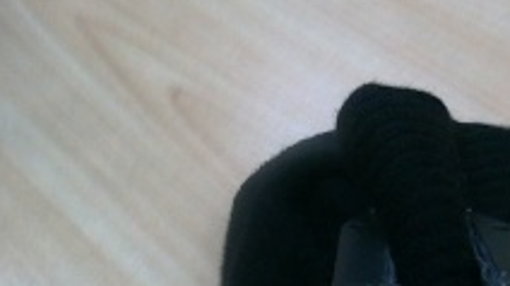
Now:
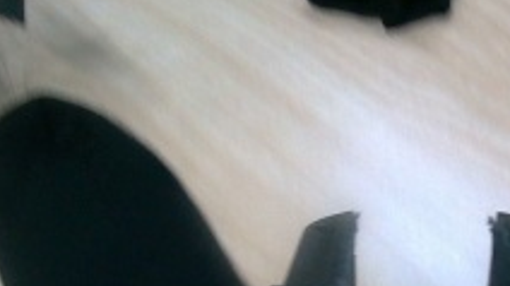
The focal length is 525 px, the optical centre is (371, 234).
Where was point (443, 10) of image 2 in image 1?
out of view
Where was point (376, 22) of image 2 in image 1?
out of view
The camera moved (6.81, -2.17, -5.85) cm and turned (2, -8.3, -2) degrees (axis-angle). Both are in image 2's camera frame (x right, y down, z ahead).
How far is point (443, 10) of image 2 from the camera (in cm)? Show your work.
Same point in image 1: out of view, so can't triangulate
Depth by eye: about 26.7 cm
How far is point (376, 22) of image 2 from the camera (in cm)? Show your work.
Same point in image 1: out of view, so can't triangulate
Depth by eye: about 26.9 cm
